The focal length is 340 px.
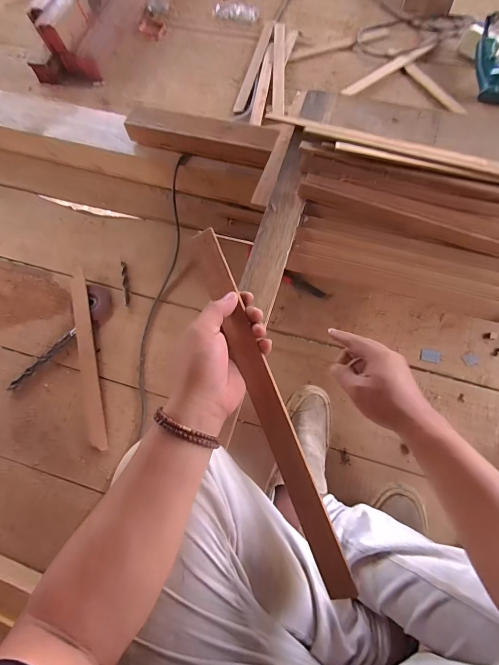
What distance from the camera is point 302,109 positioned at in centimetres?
65.4

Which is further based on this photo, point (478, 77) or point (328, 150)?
point (478, 77)

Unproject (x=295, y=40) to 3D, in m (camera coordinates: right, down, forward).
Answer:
(0.135, -0.861, 0.999)

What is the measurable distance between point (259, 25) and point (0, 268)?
3.411 ft

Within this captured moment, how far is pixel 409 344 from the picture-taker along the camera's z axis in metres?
0.685

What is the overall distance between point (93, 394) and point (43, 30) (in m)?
0.981

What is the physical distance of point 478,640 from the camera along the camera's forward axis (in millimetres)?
347

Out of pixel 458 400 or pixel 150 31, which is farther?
pixel 150 31

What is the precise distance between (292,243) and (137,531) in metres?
0.468

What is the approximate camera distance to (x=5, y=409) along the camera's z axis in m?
0.661

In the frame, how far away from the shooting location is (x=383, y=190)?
0.580 metres

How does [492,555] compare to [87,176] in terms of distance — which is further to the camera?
[87,176]

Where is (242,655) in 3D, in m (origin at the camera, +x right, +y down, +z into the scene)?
(-0.007, 0.327, 0.342)

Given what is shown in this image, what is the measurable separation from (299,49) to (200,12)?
0.373 m

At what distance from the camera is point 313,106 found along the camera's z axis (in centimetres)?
64.8

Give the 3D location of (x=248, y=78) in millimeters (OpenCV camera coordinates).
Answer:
(-2, -725, 968)

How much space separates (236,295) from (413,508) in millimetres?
444

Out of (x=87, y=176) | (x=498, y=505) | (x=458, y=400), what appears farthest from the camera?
(x=87, y=176)

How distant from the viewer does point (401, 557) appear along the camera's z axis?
1.389 feet

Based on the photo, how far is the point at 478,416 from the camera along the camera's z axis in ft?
2.059

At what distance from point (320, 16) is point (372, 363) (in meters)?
1.225

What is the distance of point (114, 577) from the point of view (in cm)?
28.0

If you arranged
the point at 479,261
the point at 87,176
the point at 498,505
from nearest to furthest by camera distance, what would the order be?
the point at 498,505, the point at 479,261, the point at 87,176
